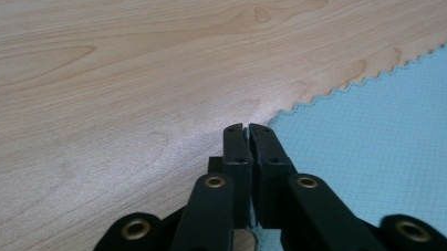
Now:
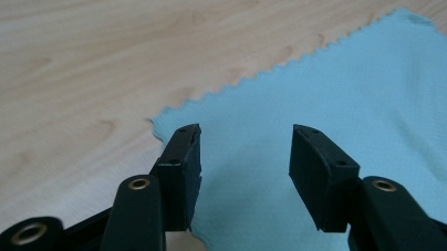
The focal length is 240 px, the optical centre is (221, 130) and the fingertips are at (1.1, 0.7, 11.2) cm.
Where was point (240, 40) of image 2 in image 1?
[309, 46]
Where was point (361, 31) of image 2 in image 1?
[444, 49]
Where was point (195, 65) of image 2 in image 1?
[260, 73]
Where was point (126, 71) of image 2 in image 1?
[183, 71]
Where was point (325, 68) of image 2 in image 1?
[405, 90]
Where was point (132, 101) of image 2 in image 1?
[190, 109]
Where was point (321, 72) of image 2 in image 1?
[400, 95]
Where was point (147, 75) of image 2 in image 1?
[207, 79]
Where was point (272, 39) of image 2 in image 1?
[345, 49]
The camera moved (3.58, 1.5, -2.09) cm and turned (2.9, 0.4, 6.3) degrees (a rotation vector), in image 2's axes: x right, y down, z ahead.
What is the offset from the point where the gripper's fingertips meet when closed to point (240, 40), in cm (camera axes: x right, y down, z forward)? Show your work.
Match in image 1: (309, 46)
Lens distortion: small
Corrected for the turn = (309, 46) rotated by (-2.9, -0.4, -6.3) degrees = (297, 51)
Shift in x = 297 - 240 = 57 px
Pixels from centre = 297 - 221 = 76 px
Depth = (focal length · move right - pixels from centre · move ahead) / shift = (240 · 3.58 - 76 · (-2.09)) / 57 = (859.2 - (-158.84)) / 57 = 1018.04 / 57 = 17.9 cm
Right of the camera = (x - centre x) · depth / focal length = (240 - 221) · 17.9 / 240 = 1.4 cm
Down from the camera = (y - centre y) · depth / focal length = (40 - 130) · 17.9 / 240 = -6.7 cm
From the fingertips = (right, down, depth) - fingertips = (1.4, -6.7, 17.9) - (1.1, 0.7, 11.2) = (0.3, -7.4, 6.7) cm
Between the fingers? no
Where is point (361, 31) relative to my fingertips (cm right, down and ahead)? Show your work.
Match in image 1: (444, 49)
Lens distortion: small
Corrected for the turn = (444, 49) rotated by (-2.9, -0.4, -6.3) degrees = (428, 40)
Shift in x = 428 - 361 = 67 px
Pixels from centre = 428 - 221 = 207 px
Depth = (focal length · move right - pixels from centre · move ahead) / shift = (240 · 3.58 - 207 · (-2.09)) / 67 = (859.2 - (-432.63)) / 67 = 1291.83 / 67 = 19.3 cm
Right of the camera = (x - centre x) · depth / focal length = (361 - 221) · 19.3 / 240 = 11.3 cm
Down from the camera = (y - centre y) · depth / focal length = (31 - 130) · 19.3 / 240 = -8.0 cm
From the fingertips = (right, down, depth) - fingertips = (11.3, -8.0, 19.3) - (1.1, 0.7, 11.2) = (10.2, -8.7, 8.1) cm
Between the fingers? no
